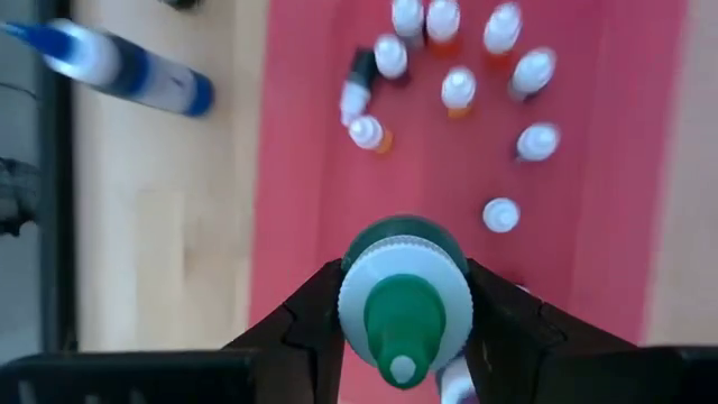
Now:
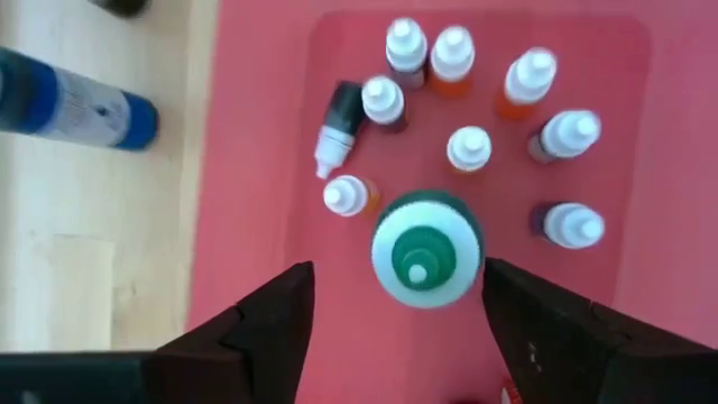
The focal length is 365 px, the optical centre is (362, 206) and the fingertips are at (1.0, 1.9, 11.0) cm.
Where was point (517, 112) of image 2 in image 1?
[495, 61]
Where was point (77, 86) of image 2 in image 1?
[161, 63]
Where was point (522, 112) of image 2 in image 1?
[499, 61]
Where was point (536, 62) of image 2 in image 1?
[503, 14]
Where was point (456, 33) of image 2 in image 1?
[442, 1]
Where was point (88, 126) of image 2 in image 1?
[168, 93]
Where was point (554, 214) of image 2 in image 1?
[525, 139]
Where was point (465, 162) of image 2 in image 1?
[454, 102]
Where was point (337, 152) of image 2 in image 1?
[358, 103]
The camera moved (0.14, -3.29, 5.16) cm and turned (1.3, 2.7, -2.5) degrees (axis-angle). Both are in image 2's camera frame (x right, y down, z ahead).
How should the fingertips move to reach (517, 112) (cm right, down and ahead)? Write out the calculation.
Same point in image 1: (495, 61)
Lens distortion: small
With the camera's turn undone = (495, 61) rotated by (-1.3, -2.7, 2.5) degrees = (481, 78)
Disparity in x = 481 - 517 = -36 px
Pixels from centre = 481 - 362 = 119 px
Depth = (focal length × move right - pixels from centre × move ahead) / disparity = (365 × 0.14 - 119 × 5.16) / (-36) = (51.1 - 614.04) / (-36) = -562.94 / (-36) = 15.6 cm
Right of the camera = (x - centre x) × depth / focal length = (517 - 362) × 15.6 / 365 = 6.6 cm
Down from the camera = (y - centre y) × depth / focal length = (112 - 206) × 15.6 / 365 = -4.0 cm
Offset = (right, down, depth) - fingertips = (6.6, -4.0, 15.6) - (1.0, 1.9, 11.0) = (5.6, -5.9, 4.6) cm
Between the fingers? no
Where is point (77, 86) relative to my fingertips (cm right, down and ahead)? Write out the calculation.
Same point in image 1: (161, 63)
Lens distortion: small
With the camera's turn undone = (161, 63) rotated by (-1.3, -2.7, 2.5) degrees = (146, 60)
Disparity in x = 146 - 77 = 69 px
Pixels from centre = 146 - 362 = -216 px
Depth = (focal length × move right - pixels from centre × move ahead) / disparity = (365 × 0.14 - (-216) × 5.16) / 69 = (51.1 - (-1114.56)) / 69 = 1165.66 / 69 = 16.9 cm
Right of the camera ≈ -13.4 cm
Down from the camera ≈ -5.6 cm
Offset = (right, down, depth) - fingertips = (-13.4, -5.6, 16.9) - (1.0, 1.9, 11.0) = (-14.4, -7.5, 5.9) cm
Between the fingers? no
